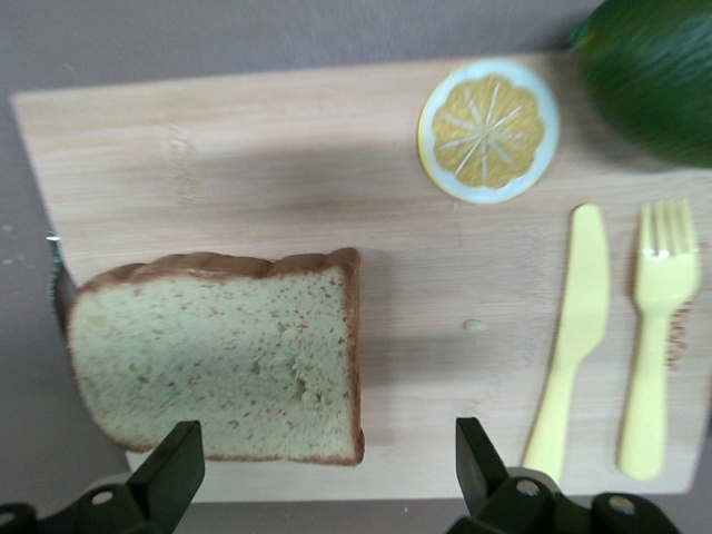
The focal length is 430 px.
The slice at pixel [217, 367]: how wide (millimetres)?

143 millimetres

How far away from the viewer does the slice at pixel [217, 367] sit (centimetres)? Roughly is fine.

21 centimetres

